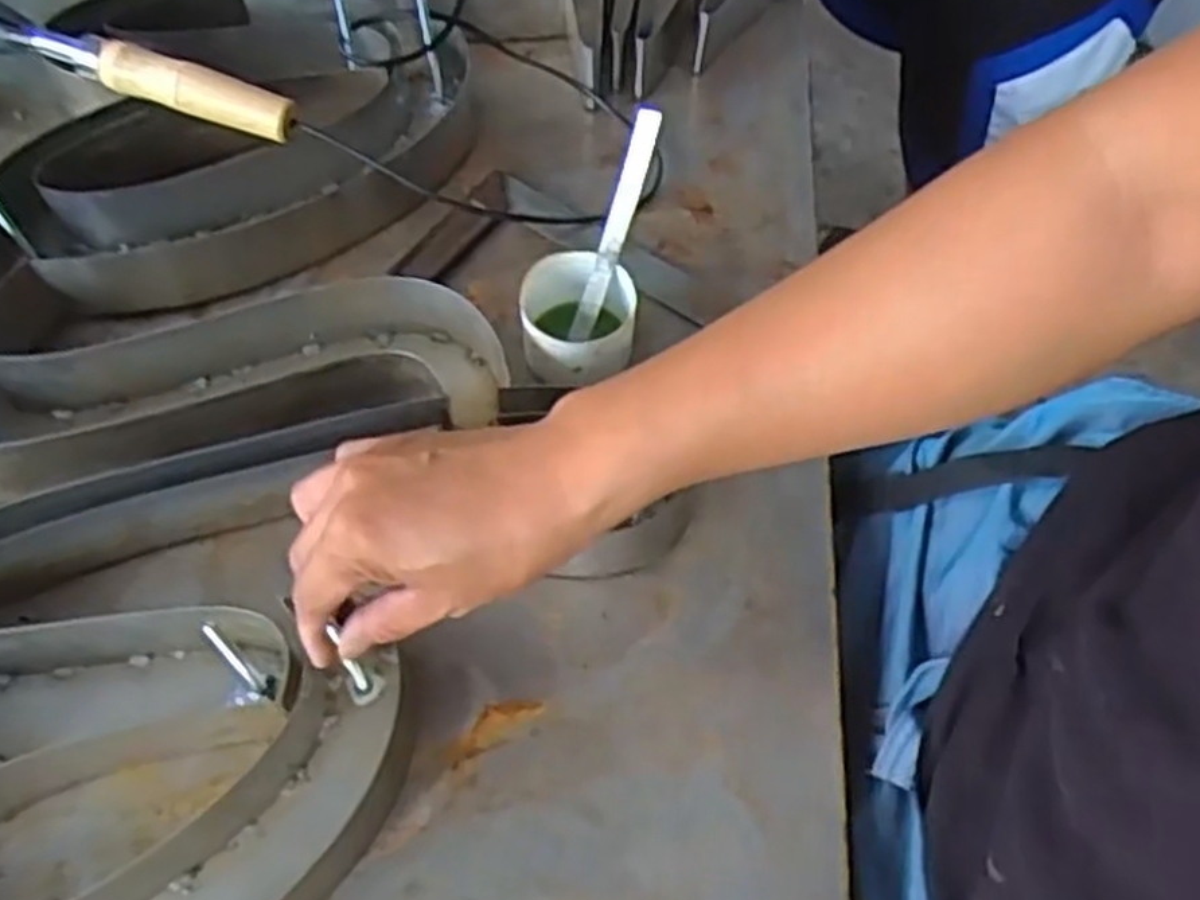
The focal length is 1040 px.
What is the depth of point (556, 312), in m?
0.579
